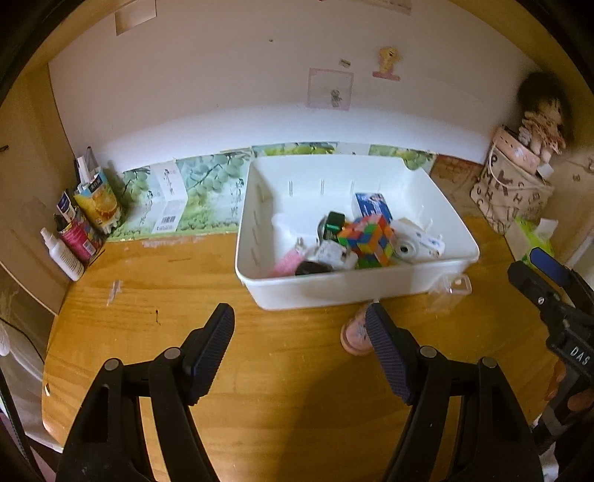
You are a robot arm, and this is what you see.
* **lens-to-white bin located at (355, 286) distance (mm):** 242
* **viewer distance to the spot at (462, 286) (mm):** 236
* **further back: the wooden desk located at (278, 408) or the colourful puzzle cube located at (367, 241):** colourful puzzle cube
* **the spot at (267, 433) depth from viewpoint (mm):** 186
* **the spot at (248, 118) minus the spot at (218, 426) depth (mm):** 137
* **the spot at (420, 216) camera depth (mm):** 377
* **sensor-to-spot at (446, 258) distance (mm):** 308
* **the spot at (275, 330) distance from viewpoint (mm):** 268
